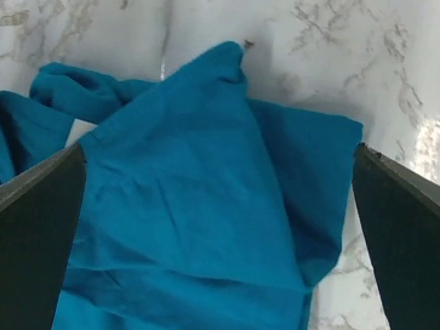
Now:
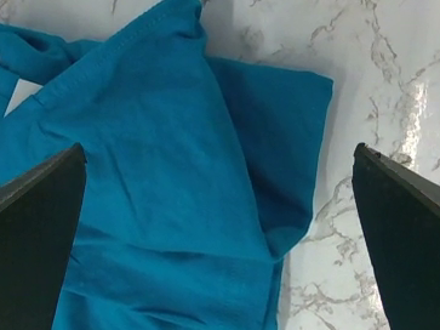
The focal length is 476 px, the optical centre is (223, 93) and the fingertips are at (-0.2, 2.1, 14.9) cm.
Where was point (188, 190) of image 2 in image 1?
[229, 222]
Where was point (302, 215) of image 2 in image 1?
[332, 248]
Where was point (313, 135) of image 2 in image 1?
[343, 173]
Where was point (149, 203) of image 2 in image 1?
[193, 232]
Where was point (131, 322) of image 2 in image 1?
out of view
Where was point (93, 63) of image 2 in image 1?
[146, 104]
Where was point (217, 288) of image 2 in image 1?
[250, 314]
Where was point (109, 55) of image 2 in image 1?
[160, 97]
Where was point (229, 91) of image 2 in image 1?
[268, 132]
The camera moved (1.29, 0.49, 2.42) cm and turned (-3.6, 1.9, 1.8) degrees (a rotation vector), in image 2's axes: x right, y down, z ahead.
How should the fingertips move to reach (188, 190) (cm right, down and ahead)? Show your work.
Match in image 1: (229, 222)
Lens distortion: small
With the camera's turn undone = (229, 222) rotated by (3.6, -1.9, -1.8) degrees = (217, 190)
Disparity in x = 217 - 188 = 29 px
Pixels from centre = 217 - 223 = -6 px
Depth = (focal length * move right - pixels from centre * move ahead) / disparity = (476 * 1.29 - (-6) * 2.42) / 29 = (614.04 - (-14.52)) / 29 = 628.56 / 29 = 21.7 cm
Right of the camera = (x - centre x) * depth / focal length = (188 - 223) * 21.7 / 476 = -1.6 cm
Down from the camera = (y - centre y) * depth / focal length = (190 - 93) * 21.7 / 476 = 4.4 cm
From the fingertips = (right, down, depth) - fingertips = (-1.6, 4.4, 21.7) - (-0.2, 2.1, 14.9) = (-1.4, 2.3, 6.8) cm
Would the fingertips close on that exact spot? no
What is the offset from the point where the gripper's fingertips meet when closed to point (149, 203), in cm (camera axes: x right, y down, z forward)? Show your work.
Match in image 1: (193, 232)
Lens distortion: small
With the camera's turn undone = (193, 232) rotated by (3.6, -1.9, -1.8) degrees = (182, 201)
Disparity in x = 182 - 149 = 33 px
Pixels from centre = 182 - 223 = -41 px
Depth = (focal length * move right - pixels from centre * move ahead) / disparity = (476 * 1.29 - (-41) * 2.42) / 33 = (614.04 - (-99.22)) / 33 = 713.26 / 33 = 21.6 cm
Right of the camera = (x - centre x) * depth / focal length = (149 - 223) * 21.6 / 476 = -3.4 cm
Down from the camera = (y - centre y) * depth / focal length = (203 - 93) * 21.6 / 476 = 5.0 cm
From the fingertips = (right, down, depth) - fingertips = (-3.4, 5.0, 21.6) - (-0.2, 2.1, 14.9) = (-3.2, 2.9, 6.7) cm
Would the fingertips close on that exact spot? no
